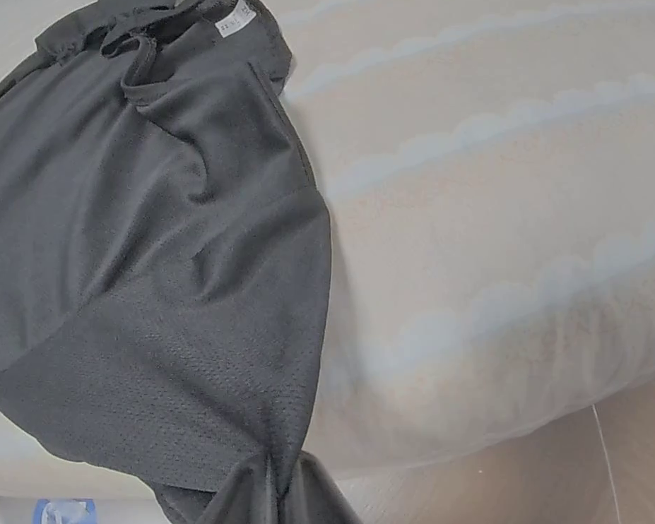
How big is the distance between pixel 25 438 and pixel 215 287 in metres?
0.141

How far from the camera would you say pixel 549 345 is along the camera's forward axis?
13.2cm

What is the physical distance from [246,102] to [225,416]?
0.126m

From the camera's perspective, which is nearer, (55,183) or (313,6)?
(55,183)

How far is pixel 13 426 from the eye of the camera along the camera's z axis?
0.461 ft

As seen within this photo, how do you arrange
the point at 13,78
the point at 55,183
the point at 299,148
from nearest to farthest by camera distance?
the point at 299,148, the point at 55,183, the point at 13,78

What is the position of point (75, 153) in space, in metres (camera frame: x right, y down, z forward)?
(-0.170, -0.076, 0.208)

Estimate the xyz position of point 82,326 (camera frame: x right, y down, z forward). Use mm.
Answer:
(-104, 28, 134)

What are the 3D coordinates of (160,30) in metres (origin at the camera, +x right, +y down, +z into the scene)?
(-0.121, -0.178, 0.232)

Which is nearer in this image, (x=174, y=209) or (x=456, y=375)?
(x=456, y=375)

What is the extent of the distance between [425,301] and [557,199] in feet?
0.243

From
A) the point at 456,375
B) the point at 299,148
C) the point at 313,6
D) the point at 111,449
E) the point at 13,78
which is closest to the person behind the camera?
the point at 111,449

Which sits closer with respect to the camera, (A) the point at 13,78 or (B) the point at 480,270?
(B) the point at 480,270

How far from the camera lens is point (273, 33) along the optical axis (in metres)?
0.222

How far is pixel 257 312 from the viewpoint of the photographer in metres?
0.130

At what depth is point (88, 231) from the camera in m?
0.171

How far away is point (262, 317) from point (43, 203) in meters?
0.183

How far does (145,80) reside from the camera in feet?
0.693

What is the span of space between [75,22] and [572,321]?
0.429 metres

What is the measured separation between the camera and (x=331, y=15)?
0.737ft

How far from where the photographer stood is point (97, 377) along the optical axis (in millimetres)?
120

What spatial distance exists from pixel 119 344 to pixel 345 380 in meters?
0.090

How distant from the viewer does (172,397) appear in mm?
113
